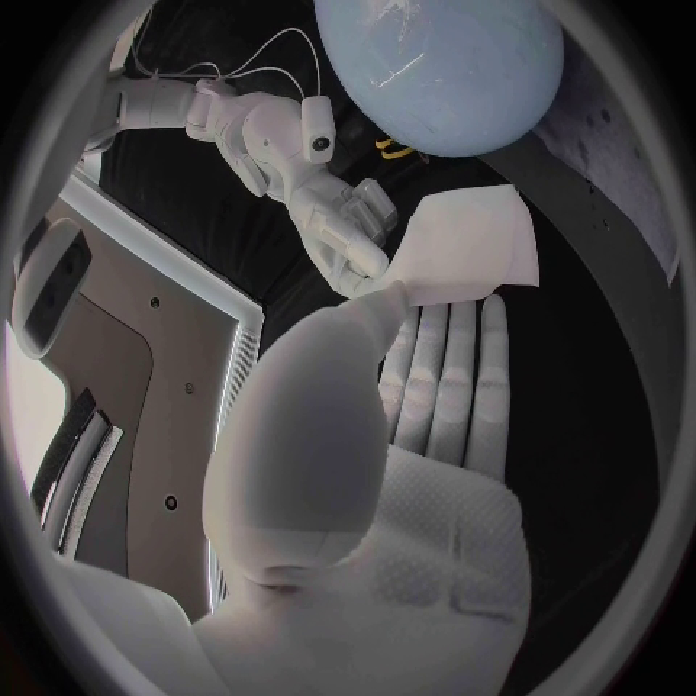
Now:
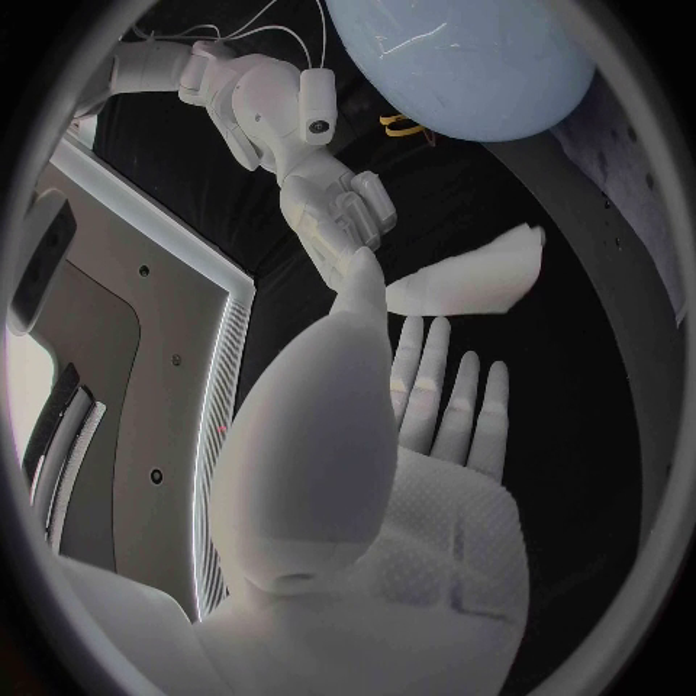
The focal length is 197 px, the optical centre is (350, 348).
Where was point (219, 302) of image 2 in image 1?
[229, 330]
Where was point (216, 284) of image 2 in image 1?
[226, 313]
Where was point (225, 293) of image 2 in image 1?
[235, 322]
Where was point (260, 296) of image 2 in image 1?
[268, 323]
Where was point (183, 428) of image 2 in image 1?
[197, 455]
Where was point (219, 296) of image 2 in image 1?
[229, 325]
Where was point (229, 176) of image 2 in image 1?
[235, 210]
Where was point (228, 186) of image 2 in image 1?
[233, 218]
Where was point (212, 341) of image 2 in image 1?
[223, 370]
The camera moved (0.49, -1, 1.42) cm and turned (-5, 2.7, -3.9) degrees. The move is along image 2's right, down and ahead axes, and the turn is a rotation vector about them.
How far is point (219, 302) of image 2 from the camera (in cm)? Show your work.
In image 1: (229, 330)
Lens distortion: too large to triangulate
Depth by eye ≈ 128.2 cm
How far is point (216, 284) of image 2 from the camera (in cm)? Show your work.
In image 1: (226, 313)
Lens distortion: too large to triangulate
Depth by eye ≈ 127.5 cm
